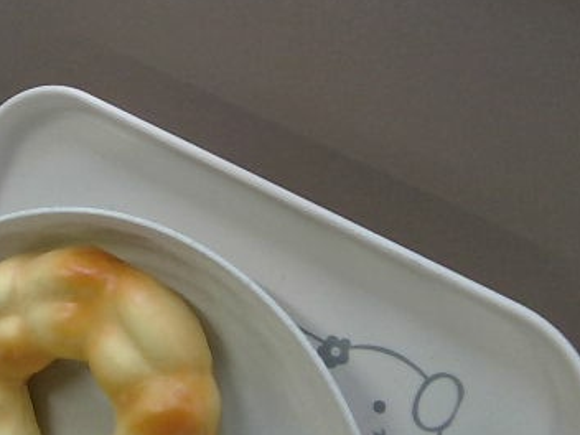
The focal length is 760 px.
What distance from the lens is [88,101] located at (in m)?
0.264

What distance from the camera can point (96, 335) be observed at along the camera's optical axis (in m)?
0.226

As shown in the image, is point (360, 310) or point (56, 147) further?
point (56, 147)

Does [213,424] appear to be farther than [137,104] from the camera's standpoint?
No

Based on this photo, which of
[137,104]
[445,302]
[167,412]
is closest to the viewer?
[167,412]

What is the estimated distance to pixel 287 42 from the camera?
0.817 feet

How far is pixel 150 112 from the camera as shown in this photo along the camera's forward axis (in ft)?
0.863

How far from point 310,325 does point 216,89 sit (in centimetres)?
8.4

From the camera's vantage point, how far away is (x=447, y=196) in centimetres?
23.9

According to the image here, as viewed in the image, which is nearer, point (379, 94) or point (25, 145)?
point (379, 94)

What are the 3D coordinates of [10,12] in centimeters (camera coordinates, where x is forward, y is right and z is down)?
(27.7, -10.7, -7.8)

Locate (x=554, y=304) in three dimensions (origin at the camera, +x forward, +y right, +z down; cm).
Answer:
(23.2, 7.5, 2.4)

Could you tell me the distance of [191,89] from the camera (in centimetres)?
25.9

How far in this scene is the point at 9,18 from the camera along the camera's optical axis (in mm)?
277

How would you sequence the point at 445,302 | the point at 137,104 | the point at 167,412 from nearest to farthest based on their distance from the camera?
1. the point at 167,412
2. the point at 445,302
3. the point at 137,104

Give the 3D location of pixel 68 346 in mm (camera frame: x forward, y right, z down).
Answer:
(231, -68, 40)

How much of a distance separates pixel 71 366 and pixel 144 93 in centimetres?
9.9

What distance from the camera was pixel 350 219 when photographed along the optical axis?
0.809ft

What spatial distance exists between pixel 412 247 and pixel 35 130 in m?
0.141

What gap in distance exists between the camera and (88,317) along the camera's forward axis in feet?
0.747

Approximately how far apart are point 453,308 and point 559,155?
0.178 ft

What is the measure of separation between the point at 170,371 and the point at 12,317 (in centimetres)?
5.4

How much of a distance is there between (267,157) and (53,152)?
0.269ft
